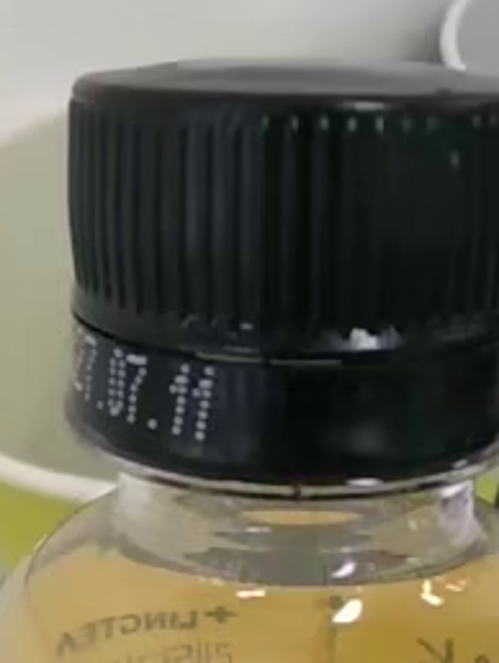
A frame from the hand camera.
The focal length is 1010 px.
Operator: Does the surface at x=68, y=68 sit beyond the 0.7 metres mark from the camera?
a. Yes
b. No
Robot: b
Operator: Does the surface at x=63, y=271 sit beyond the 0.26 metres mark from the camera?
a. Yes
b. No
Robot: a
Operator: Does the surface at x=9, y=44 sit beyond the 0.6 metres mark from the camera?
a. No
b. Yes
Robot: a
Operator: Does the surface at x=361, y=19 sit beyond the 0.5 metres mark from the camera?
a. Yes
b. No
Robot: b
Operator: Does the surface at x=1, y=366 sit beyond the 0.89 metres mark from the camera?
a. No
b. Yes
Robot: a
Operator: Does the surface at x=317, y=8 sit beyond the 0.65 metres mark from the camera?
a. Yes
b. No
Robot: b
